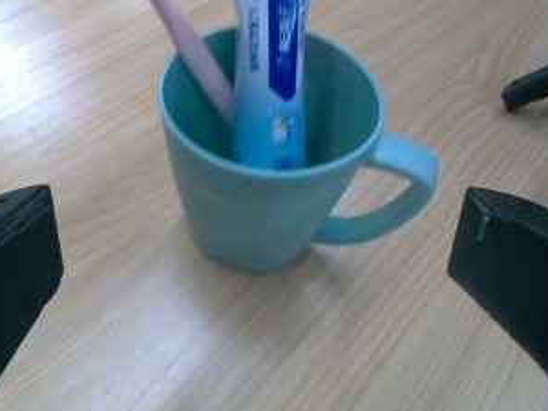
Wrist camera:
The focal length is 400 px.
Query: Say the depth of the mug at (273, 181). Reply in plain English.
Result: Roughly 139 mm.
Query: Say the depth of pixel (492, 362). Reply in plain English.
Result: Roughly 214 mm.
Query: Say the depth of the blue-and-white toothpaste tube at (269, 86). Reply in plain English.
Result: Roughly 149 mm.
